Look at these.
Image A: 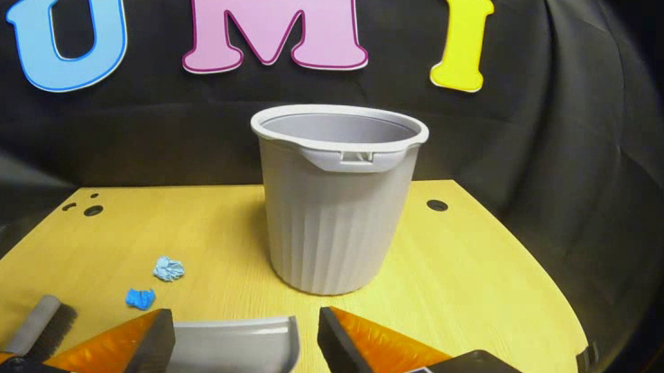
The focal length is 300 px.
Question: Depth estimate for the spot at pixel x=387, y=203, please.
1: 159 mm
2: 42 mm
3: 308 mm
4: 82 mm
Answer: 3

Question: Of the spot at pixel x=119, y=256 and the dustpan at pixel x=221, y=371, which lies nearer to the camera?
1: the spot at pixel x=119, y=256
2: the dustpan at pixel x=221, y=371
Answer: 2

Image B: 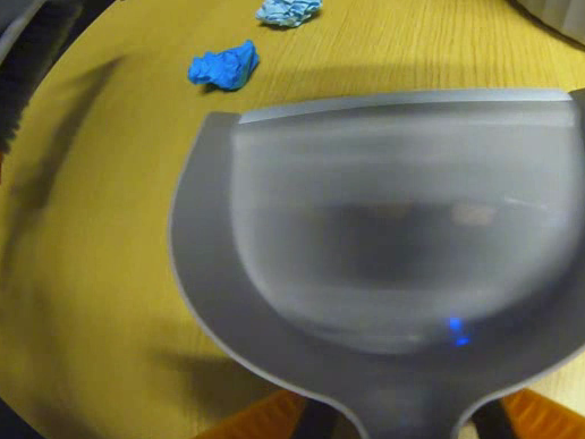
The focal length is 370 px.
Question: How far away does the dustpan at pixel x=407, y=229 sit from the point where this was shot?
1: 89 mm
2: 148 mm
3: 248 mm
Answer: 2

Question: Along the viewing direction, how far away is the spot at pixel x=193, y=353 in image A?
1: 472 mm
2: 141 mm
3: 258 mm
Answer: 3

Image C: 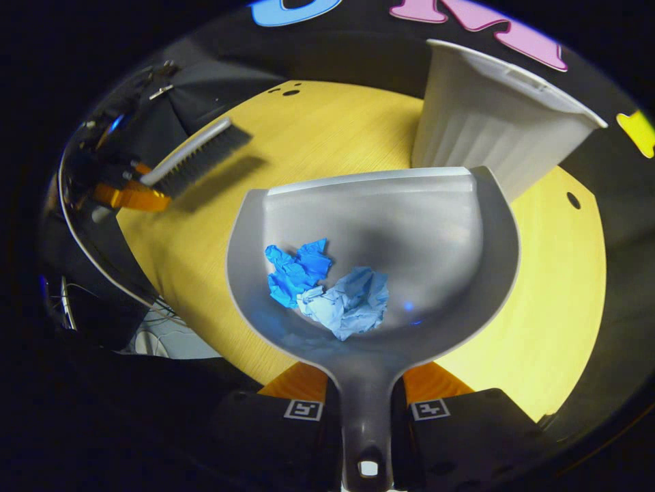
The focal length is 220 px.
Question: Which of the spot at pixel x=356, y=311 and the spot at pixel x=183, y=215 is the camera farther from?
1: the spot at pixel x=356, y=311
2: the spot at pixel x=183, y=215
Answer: 2

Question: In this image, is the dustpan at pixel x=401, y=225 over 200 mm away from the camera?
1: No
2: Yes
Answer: 1

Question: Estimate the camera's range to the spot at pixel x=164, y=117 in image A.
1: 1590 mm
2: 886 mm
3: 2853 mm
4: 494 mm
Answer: 4

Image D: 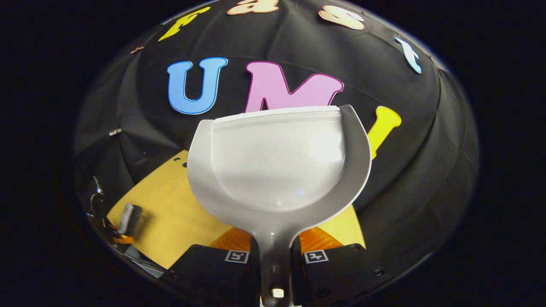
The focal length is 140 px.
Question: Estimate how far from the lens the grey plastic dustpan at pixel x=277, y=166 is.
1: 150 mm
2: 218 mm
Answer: 1

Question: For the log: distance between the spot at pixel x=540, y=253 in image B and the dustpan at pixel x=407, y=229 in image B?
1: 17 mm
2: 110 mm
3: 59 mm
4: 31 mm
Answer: 3

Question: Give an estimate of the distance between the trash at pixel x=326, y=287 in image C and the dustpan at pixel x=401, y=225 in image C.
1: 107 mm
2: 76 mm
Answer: 2

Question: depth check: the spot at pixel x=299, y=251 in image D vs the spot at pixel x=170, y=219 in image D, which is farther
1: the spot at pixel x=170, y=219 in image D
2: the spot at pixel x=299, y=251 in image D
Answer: 1

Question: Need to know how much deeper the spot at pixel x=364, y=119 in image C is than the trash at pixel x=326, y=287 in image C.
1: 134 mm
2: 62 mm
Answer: 1

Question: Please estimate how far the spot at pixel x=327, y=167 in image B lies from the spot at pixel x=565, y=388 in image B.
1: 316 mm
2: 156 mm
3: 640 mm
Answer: 2

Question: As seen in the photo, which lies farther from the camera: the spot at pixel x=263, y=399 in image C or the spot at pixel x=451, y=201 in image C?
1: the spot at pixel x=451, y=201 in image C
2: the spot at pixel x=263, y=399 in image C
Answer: 1

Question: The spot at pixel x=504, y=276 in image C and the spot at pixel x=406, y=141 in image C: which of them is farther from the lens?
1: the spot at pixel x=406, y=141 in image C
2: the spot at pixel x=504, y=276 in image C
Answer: 1

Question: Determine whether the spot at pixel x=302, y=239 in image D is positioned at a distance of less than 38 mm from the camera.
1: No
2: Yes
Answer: 1

